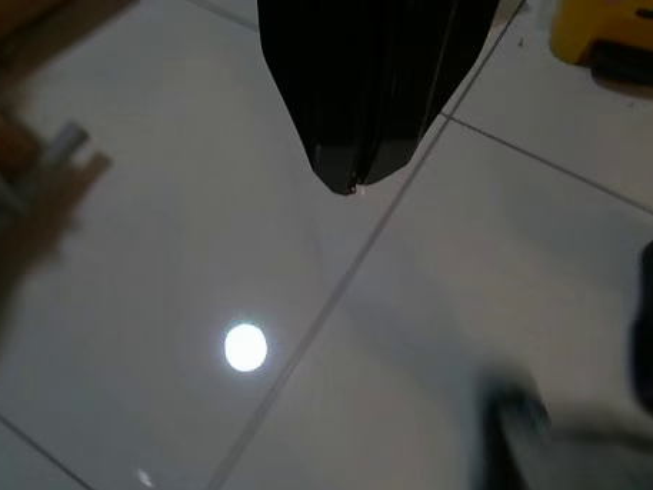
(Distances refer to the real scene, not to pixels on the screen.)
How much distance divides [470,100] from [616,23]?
6.66 inches

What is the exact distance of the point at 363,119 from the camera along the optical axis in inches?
3.13

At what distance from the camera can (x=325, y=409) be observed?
59.9 centimetres

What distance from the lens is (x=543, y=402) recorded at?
0.58 metres

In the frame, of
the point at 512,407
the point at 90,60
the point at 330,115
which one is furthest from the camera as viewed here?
the point at 90,60

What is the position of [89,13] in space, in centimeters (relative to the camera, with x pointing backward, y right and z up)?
(-81.4, -34.7, 33.9)

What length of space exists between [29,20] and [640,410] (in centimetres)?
93.5

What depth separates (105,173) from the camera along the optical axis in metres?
0.72

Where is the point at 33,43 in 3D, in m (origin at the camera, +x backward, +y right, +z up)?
(-0.808, -0.428, 0.295)

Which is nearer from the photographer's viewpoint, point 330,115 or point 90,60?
point 330,115

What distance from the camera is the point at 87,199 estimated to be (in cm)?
71.1

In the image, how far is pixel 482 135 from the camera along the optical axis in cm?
68.1

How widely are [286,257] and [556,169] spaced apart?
326 millimetres

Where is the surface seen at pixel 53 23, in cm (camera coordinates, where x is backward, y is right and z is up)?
(-81.5, -40.2, 32.6)

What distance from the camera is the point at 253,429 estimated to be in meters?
0.60

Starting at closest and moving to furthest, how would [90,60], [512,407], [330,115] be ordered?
[330,115] < [512,407] < [90,60]

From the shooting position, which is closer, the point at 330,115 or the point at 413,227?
the point at 330,115

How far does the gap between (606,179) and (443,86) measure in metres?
0.66

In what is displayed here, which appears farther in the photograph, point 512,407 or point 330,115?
point 512,407

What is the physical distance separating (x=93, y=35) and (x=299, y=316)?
521mm

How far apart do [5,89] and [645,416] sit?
2.957 feet

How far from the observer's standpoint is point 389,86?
0.248 ft

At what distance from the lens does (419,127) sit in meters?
0.08
